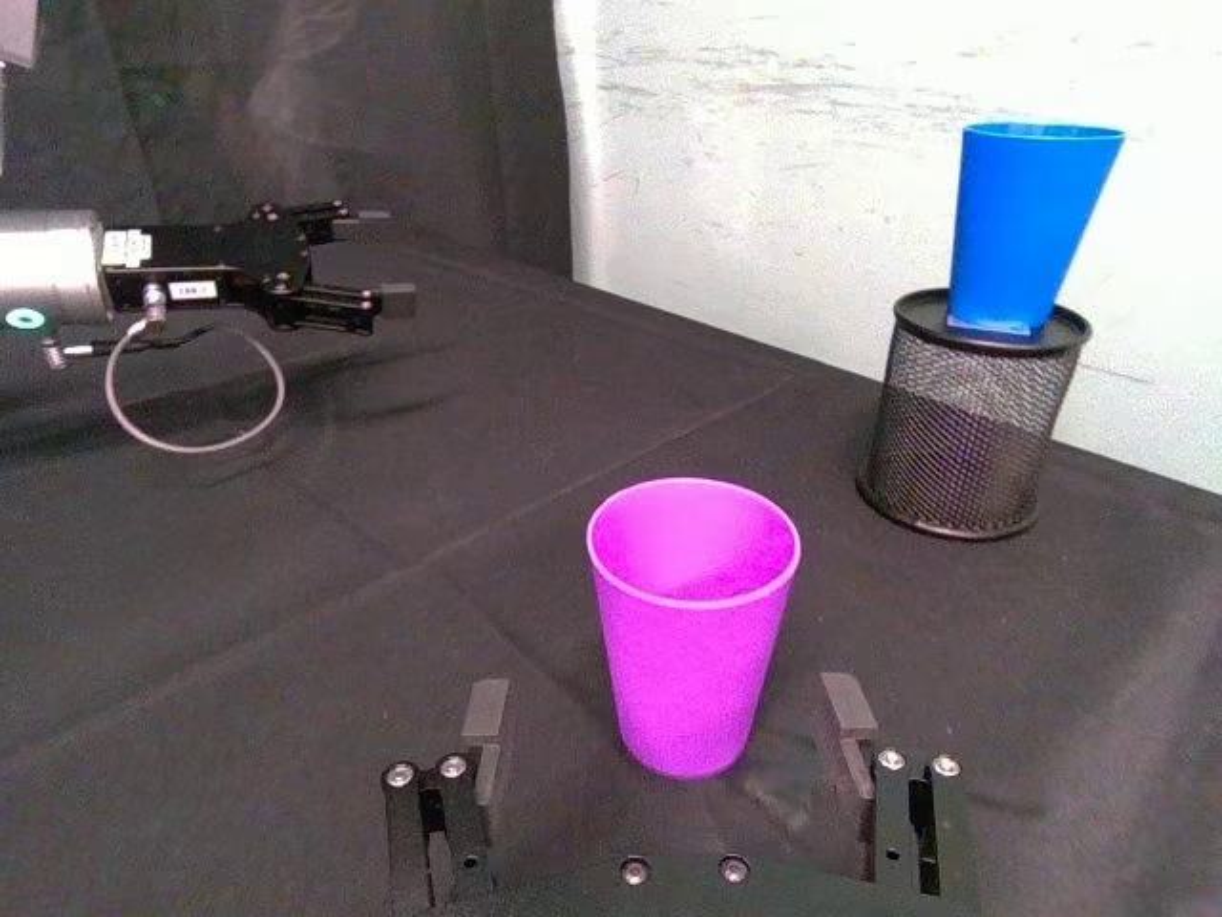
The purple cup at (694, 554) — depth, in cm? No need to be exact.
26cm.
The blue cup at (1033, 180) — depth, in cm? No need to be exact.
30cm.
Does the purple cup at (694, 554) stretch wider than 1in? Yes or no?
Yes.
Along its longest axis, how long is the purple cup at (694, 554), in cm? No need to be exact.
9cm.
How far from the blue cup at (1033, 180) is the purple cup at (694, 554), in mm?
209mm.
